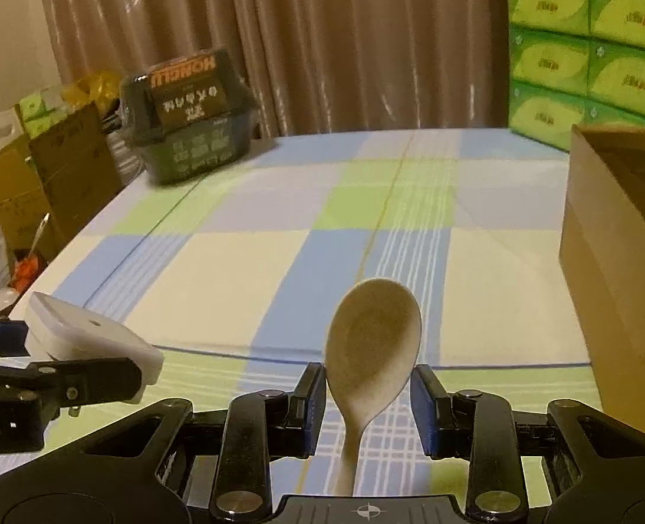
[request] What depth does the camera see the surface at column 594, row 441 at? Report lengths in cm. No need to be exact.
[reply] 7 centimeters.
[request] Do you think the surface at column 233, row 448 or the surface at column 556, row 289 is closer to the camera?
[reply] The surface at column 233, row 448.
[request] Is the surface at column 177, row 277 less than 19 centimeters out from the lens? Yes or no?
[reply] No.
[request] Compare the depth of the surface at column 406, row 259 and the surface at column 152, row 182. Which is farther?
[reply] The surface at column 152, row 182.
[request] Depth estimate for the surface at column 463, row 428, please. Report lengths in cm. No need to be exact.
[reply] 9 centimeters.
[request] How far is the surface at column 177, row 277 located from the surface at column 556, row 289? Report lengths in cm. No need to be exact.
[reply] 36 centimeters.
